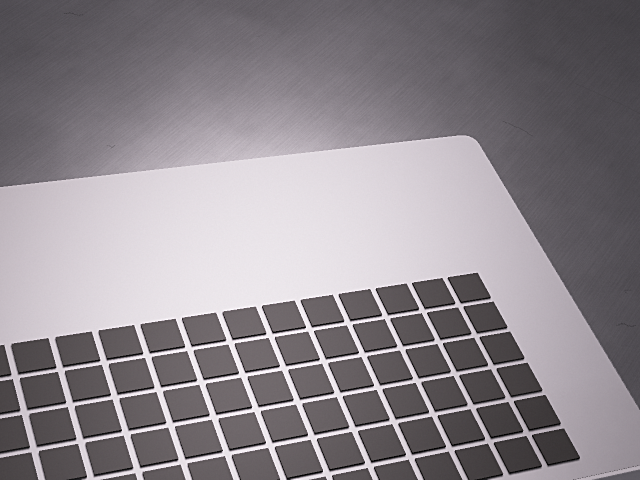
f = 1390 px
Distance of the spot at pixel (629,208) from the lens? About 74.7 centimetres from the camera.
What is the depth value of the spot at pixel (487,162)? The depth is 73.4 centimetres.
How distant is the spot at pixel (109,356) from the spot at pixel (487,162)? My estimate is 24.2 centimetres.
